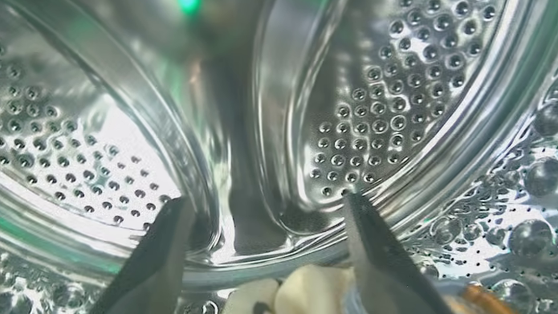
**Question:** Quick one: depth of the surface at (513,144), in inches? Round it.
**Answer:** 11 inches

**Question:** Is distance camera to the surface at (230,173) smaller than 7.5 inches? Write 1 for yes and 0 for no.
**Answer:** 0

**Question:** Let me know the depth of the surface at (207,140). Answer in inches. Round it.
**Answer:** 12 inches

**Question:** distance from camera to the surface at (79,96), in inches? Round it.
**Answer:** 12 inches

